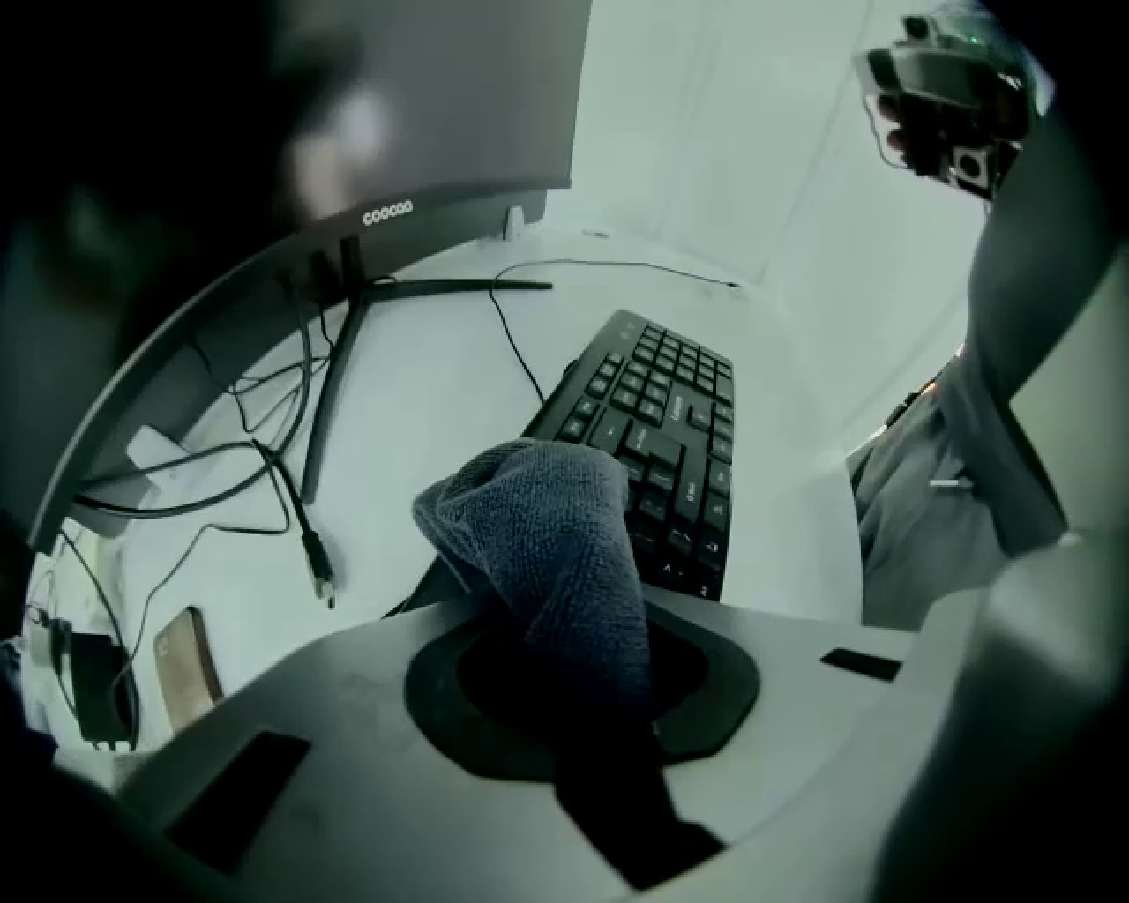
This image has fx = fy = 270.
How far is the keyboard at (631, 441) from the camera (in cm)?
17.5
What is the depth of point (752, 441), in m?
0.206
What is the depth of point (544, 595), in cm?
6.8
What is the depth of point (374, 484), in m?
0.142
